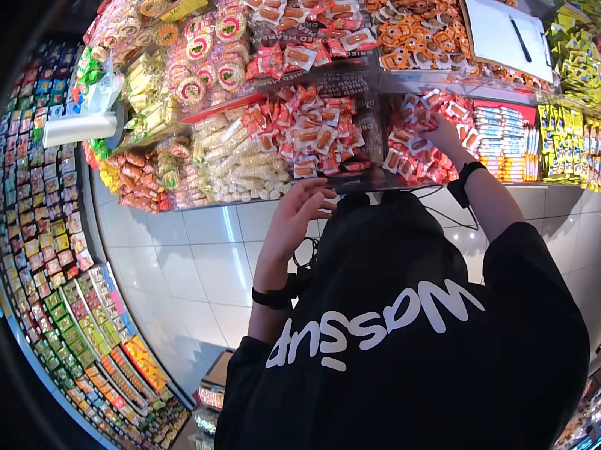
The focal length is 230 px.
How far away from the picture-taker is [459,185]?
410mm

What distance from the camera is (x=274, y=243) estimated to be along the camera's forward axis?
0.335 m

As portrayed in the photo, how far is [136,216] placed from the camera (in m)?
1.977

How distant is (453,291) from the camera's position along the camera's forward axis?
20.8 centimetres

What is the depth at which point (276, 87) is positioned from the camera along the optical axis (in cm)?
48.7

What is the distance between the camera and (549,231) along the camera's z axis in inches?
43.50

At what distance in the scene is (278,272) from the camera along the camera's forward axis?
0.353 m

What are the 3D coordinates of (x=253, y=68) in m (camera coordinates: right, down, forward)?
(-0.123, -0.362, 0.442)

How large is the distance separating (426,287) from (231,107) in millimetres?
632

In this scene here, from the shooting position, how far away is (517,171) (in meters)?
0.500

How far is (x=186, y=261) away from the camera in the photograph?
78.94 inches

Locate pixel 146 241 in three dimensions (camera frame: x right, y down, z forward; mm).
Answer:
(-1663, 174, 2067)

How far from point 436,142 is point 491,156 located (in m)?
0.278

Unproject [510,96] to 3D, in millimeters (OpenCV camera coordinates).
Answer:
(649, -424, 416)

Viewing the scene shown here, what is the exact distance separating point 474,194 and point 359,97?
385 mm

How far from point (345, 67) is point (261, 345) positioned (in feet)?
1.953
